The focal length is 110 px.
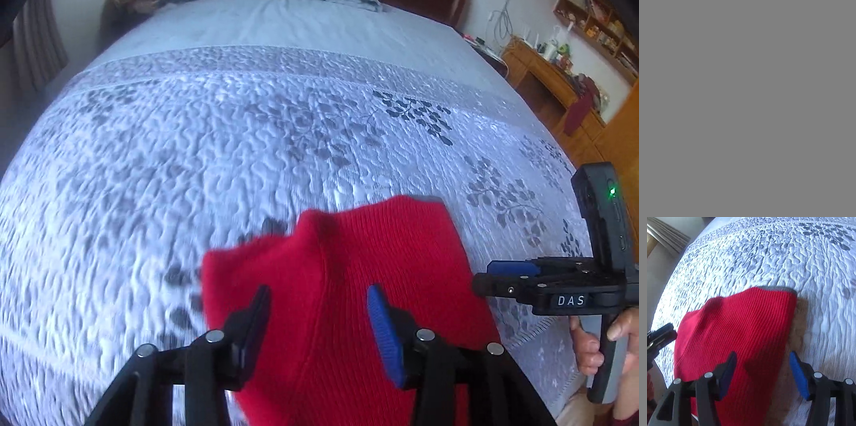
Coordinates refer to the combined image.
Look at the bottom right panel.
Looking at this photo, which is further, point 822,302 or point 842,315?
point 822,302

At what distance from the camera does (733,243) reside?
329 millimetres

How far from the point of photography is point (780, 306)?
16.4 cm

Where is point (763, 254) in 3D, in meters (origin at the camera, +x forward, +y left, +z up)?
(0.252, -0.025, 0.173)

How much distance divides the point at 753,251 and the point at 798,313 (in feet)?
0.726

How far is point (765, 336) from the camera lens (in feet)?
0.500

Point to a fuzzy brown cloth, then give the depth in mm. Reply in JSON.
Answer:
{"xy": [799, 319], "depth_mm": 165}

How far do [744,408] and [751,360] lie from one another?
73 millimetres

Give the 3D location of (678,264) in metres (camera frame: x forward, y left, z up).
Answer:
(0.557, 0.491, 0.374)

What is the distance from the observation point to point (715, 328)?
0.194m

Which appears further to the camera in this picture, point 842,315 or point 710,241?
point 710,241

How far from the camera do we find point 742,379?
0.134 meters

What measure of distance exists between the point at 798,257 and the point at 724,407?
0.310 m

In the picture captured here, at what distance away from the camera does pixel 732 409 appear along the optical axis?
0.392 feet

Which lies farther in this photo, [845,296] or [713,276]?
[713,276]

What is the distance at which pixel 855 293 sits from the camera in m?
0.124

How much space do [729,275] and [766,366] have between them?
0.784 ft

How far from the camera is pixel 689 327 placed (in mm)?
227
